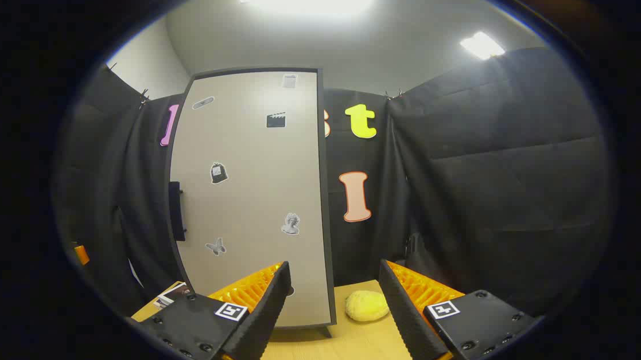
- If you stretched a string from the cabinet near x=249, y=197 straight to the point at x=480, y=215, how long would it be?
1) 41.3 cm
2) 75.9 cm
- 2) 75.9 cm
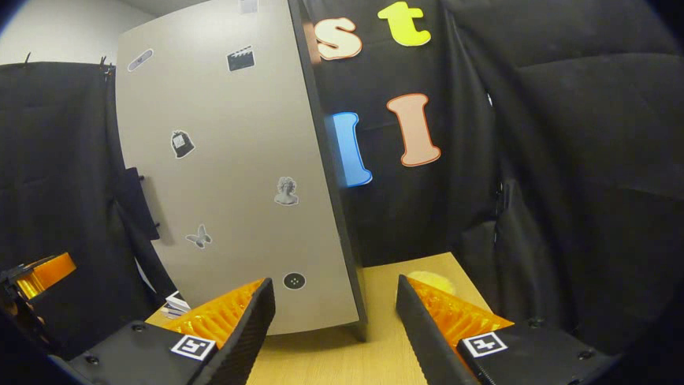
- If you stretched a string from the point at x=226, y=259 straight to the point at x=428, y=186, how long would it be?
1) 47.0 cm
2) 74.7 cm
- 2) 74.7 cm
